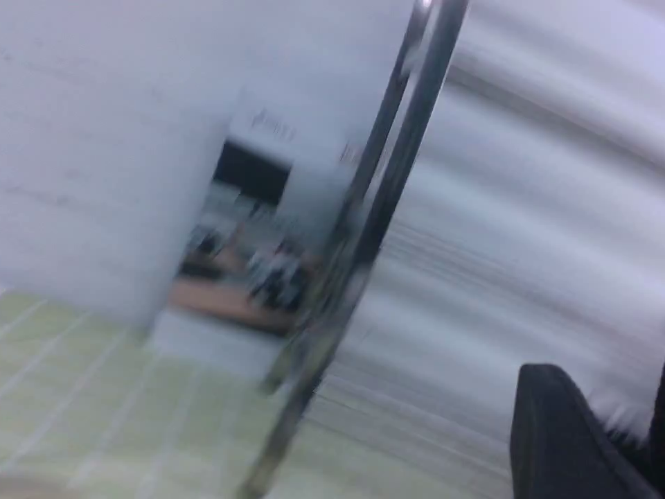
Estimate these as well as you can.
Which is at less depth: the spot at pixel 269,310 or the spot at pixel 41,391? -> The spot at pixel 41,391 is the nearer one.
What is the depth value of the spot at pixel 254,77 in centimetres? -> Its depth is about 59.8 centimetres.
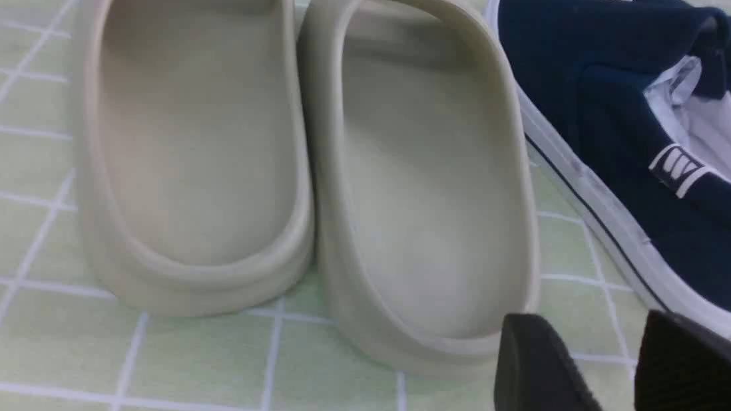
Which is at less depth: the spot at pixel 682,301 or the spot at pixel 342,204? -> The spot at pixel 342,204 is the nearer one.
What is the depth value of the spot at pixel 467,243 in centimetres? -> Its depth is about 25.5 centimetres.
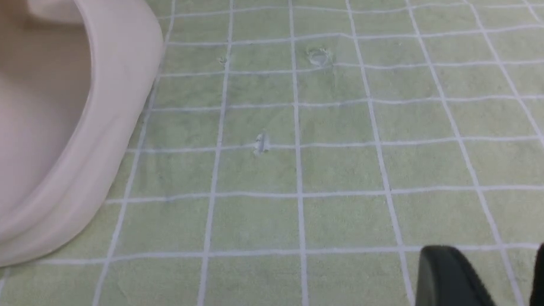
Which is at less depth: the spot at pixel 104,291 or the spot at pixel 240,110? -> The spot at pixel 104,291 is the nearer one.
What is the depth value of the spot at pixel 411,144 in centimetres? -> Its depth is about 36.1 centimetres.
